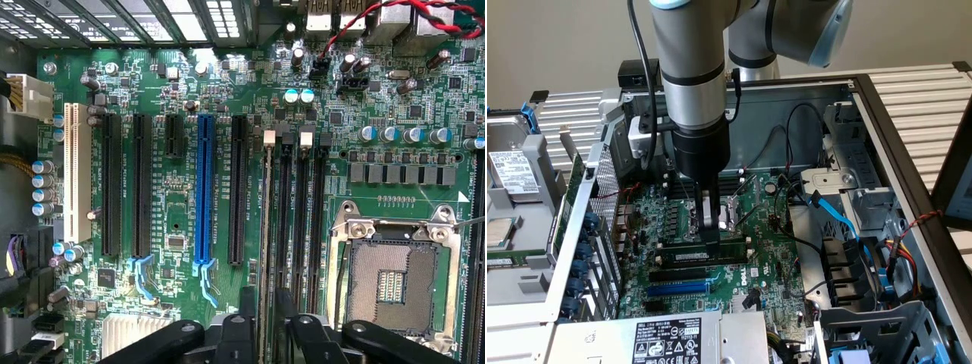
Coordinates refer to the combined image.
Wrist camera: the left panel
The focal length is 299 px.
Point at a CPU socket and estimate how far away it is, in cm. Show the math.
Pixel: (393, 280)
Edge pixels: (328, 270), (457, 279)
Size in the image = √((457 − 328)² + (279 − 270)²) = 129 px
Actual size ≈ 7.6 cm
Distance from the camera = focal length × actual size ÷ size in the image = 299 × 7.6 ÷ 129 = 17.6 cm
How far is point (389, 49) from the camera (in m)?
0.175
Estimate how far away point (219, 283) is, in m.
0.191
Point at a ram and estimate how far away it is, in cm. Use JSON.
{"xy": [267, 211], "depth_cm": 18.2}
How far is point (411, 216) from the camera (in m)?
0.178
